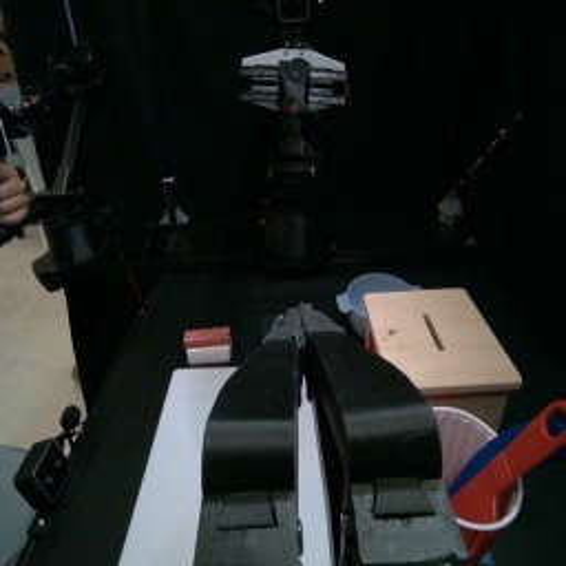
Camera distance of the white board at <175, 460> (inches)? 17.9 inches
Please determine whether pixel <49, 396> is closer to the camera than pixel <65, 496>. no
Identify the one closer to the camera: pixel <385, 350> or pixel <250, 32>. pixel <385, 350>
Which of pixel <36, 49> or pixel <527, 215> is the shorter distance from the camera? pixel <527, 215>
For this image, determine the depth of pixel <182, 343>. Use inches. 24.7 inches
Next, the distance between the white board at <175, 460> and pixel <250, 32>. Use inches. 28.3 inches
